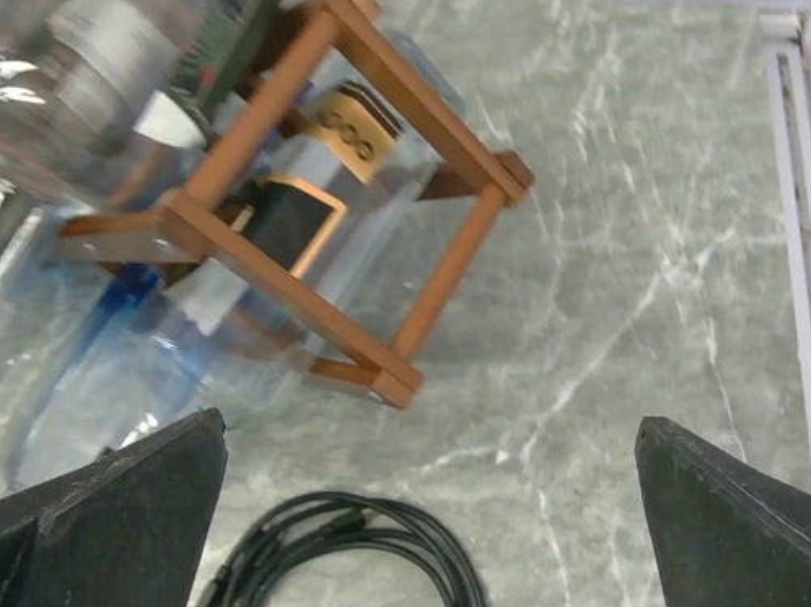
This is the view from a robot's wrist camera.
(1) Relative to the rack at column 175, row 235, is the camera's pointing error a rightward one?
Solution: yes
(2) Which vertical edge of the picture, left or right, is nearest to the rack at column 175, row 235?
Solution: left
